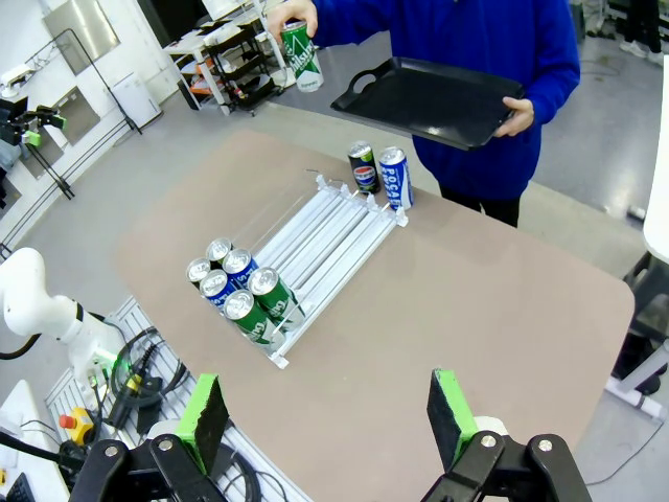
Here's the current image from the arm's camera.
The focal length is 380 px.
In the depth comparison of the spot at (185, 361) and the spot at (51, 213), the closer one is the spot at (185, 361).
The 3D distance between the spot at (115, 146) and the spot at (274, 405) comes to 4.08 meters.
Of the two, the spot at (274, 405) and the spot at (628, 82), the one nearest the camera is the spot at (274, 405).
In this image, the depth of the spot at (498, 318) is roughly 0.58 meters.
